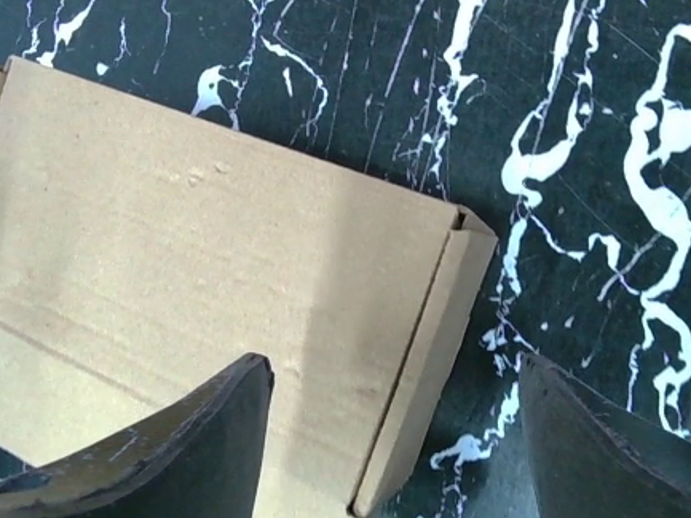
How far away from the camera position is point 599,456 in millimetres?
88

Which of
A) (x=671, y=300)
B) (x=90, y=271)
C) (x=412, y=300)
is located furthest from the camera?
(x=90, y=271)

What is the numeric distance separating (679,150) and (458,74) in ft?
0.258

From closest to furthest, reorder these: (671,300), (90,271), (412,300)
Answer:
(412,300)
(671,300)
(90,271)

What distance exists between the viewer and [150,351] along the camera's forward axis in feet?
0.666

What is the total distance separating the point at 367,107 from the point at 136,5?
0.380 ft

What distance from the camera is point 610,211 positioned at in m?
0.201

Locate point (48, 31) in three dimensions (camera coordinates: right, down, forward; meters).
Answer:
(-0.131, -0.101, 0.295)

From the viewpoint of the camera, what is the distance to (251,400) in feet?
0.434

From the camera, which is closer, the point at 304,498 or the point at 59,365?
the point at 304,498

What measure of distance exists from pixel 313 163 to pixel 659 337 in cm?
12.4

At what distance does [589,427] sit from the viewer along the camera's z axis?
94mm

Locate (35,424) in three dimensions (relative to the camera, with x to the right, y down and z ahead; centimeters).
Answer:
(-10.9, 5.9, 22.8)

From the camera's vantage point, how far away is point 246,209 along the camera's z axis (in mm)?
193

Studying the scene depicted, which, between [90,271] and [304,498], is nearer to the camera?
[304,498]

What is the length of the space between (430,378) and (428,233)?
0.047 metres

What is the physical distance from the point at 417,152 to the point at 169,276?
96 millimetres

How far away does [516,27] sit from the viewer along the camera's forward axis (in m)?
0.214

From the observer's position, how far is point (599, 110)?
0.203 m

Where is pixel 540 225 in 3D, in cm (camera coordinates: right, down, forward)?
(6.7, -1.1, 20.9)

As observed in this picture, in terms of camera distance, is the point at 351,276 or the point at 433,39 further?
the point at 433,39

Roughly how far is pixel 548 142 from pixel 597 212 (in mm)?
29

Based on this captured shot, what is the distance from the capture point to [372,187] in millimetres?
178
